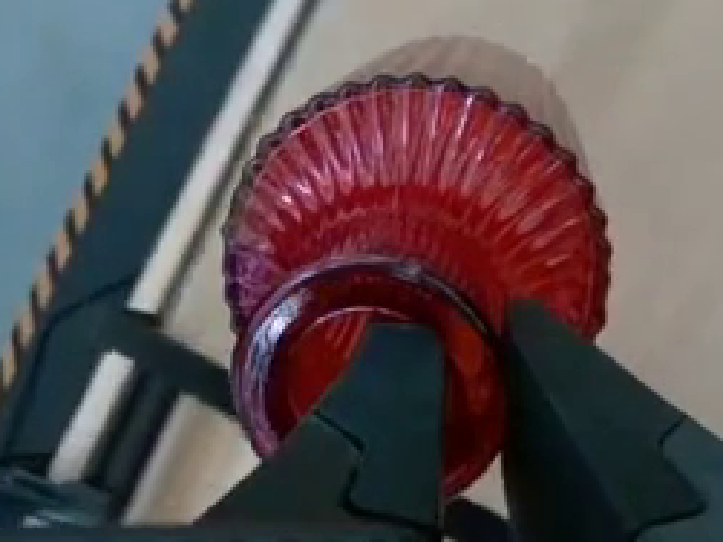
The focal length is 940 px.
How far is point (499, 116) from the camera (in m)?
0.118
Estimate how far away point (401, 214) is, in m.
0.112
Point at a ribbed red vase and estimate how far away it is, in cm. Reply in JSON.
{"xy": [419, 217], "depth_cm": 11.2}
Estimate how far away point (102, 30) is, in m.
1.524
